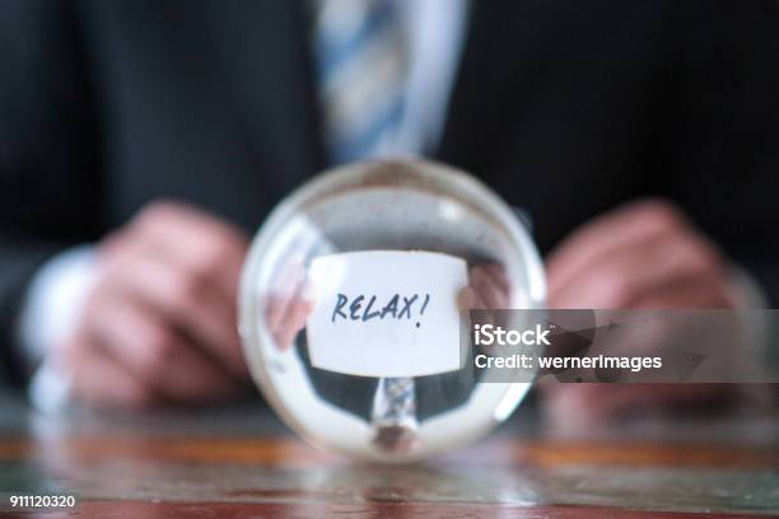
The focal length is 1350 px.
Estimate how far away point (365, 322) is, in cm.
34.9
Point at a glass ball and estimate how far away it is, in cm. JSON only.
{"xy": [369, 333], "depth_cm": 34.8}
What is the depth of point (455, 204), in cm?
36.3
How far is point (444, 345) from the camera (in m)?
0.348
